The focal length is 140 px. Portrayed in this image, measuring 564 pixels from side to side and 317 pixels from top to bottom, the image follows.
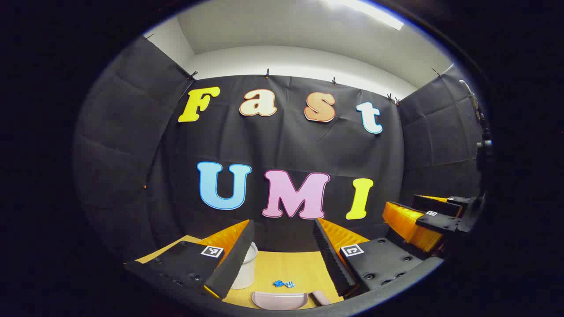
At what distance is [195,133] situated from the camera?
0.656 metres

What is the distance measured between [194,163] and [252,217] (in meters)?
0.434

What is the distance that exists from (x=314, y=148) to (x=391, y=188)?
0.574 meters

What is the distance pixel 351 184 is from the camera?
642mm

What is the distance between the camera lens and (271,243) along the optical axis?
621mm

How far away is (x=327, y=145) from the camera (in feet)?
2.140

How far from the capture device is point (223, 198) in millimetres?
634

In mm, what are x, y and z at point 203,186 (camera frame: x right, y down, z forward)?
(-397, 158, 634)

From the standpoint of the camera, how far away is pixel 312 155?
25.55 inches

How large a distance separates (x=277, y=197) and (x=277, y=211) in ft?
0.274

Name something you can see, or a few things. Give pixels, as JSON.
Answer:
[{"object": "pink broom", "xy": [320, 298]}, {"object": "pale pink dustpan", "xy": [278, 300]}, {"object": "white garbage bin", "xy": [245, 268]}]

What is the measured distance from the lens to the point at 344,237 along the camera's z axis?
0.301 ft

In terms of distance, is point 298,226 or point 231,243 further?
point 298,226

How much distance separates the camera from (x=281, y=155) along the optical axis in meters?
0.647

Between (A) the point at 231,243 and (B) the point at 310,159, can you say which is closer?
(A) the point at 231,243

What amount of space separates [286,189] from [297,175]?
8.9 centimetres

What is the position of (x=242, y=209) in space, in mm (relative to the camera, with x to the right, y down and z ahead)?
(-191, 275, 631)
